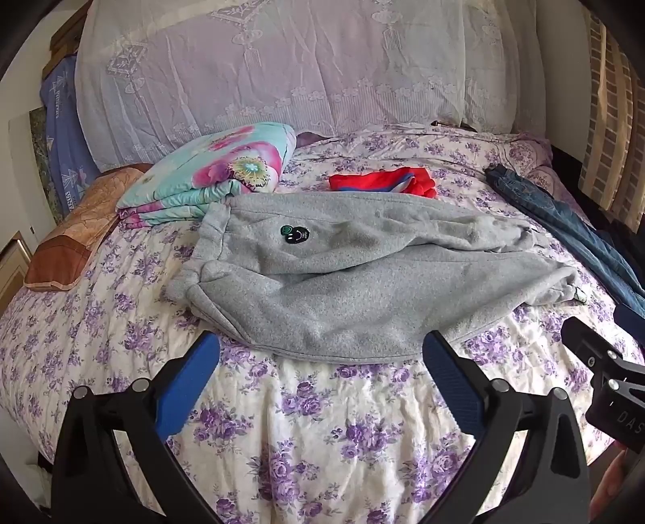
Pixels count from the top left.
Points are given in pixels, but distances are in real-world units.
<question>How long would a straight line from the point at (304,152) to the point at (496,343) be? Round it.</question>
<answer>0.76 m</answer>
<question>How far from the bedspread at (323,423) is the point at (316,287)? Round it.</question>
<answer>0.17 m</answer>
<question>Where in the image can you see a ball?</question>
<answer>I don't see the ball anywhere in the frame.</answer>
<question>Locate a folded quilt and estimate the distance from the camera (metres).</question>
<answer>(218,173), 0.45 m</answer>
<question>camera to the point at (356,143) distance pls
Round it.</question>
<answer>0.71 m</answer>
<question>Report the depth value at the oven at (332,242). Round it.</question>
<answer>No oven in view, so I can't say.</answer>
